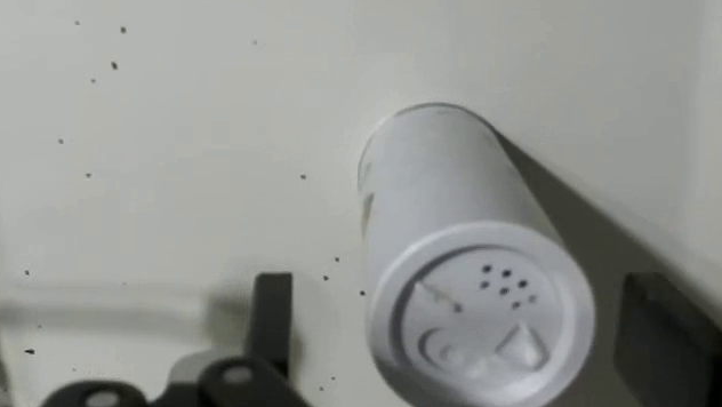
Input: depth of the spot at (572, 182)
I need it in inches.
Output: 9.5 in
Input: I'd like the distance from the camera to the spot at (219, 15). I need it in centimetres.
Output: 22.3 cm
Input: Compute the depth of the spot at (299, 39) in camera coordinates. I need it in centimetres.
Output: 22.6 cm
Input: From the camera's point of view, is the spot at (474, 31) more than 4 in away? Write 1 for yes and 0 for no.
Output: 1
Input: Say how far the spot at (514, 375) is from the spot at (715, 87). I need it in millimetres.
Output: 117 mm
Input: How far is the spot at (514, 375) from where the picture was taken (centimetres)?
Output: 16.0 cm
